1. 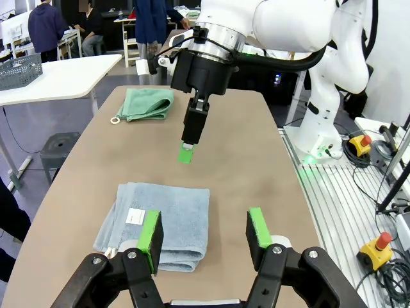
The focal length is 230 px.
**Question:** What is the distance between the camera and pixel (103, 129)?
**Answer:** In camera coordinates, pixel (103, 129) has a depth of 65.7 centimeters.

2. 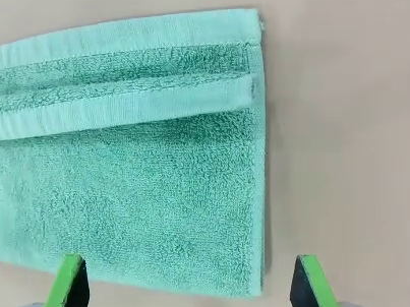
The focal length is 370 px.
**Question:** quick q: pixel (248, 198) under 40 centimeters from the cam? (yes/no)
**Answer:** Yes

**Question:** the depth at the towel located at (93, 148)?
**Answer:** The image puts the towel located at (93, 148) at a depth of 22.9 centimeters.

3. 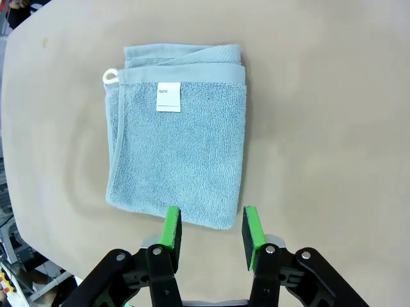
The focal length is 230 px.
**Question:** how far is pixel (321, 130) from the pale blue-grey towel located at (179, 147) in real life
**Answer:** Taking depth into account, the pale blue-grey towel located at (179, 147) and pixel (321, 130) are 15.3 centimeters apart.

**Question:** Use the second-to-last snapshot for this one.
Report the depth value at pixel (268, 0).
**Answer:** Pixel (268, 0) is at a depth of 18.6 centimeters.

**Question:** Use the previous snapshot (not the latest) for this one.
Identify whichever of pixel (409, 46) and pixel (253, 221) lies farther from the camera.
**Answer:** From the camera's viewpoint, the farther of pixel (409, 46) and pixel (253, 221) is pixel (253, 221).

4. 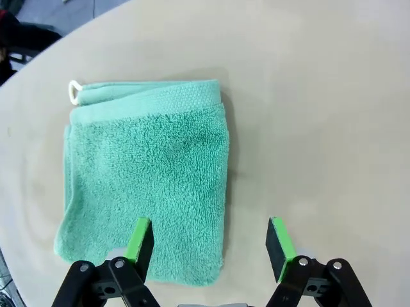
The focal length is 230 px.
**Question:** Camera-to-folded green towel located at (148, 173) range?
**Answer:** The folded green towel located at (148, 173) is at a depth of 18.9 centimeters.

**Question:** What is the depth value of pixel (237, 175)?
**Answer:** Pixel (237, 175) lies at roughly 18.8 centimeters from the camera.

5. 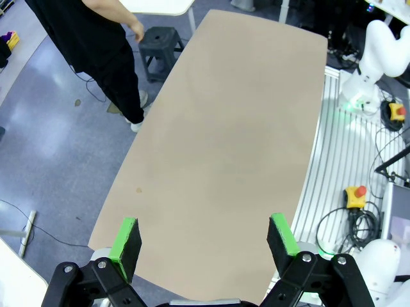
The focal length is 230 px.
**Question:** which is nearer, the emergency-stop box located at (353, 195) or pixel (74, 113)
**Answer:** Of the emergency-stop box located at (353, 195) and pixel (74, 113), the shallower in depth is the emergency-stop box located at (353, 195).

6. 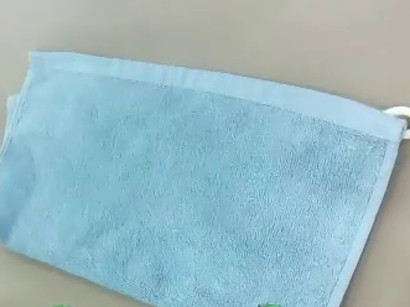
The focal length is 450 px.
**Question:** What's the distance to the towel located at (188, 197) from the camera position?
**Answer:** In this image, the depth of the towel located at (188, 197) is roughly 33.3 centimeters.

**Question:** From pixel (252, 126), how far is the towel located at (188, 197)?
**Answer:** Pixel (252, 126) and the towel located at (188, 197) sit about 7.1 centimeters from each other.

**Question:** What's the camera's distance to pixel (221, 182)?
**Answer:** In this image, the depth of pixel (221, 182) is roughly 32.4 centimeters.

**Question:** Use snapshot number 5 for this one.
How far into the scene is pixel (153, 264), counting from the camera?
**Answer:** The z-distance from the camera to pixel (153, 264) is 66.6 centimeters.

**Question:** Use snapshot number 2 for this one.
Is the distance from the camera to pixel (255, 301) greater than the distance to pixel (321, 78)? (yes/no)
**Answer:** Yes

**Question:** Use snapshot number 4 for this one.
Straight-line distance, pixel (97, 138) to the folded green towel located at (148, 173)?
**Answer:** The folded green towel located at (148, 173) lies at a distance from pixel (97, 138) of about 6.6 centimeters.

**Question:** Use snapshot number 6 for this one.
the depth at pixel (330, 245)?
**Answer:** Looking through the camera, pixel (330, 245) is about 28.4 centimeters away.

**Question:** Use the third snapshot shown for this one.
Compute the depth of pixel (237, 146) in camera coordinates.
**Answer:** The distance from the camera to pixel (237, 146) is 23.2 centimeters.

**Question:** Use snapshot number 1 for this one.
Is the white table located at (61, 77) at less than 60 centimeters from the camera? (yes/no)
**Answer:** No

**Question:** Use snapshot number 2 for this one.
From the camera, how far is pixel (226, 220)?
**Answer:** In camera coordinates, pixel (226, 220) has a depth of 21.7 centimeters.

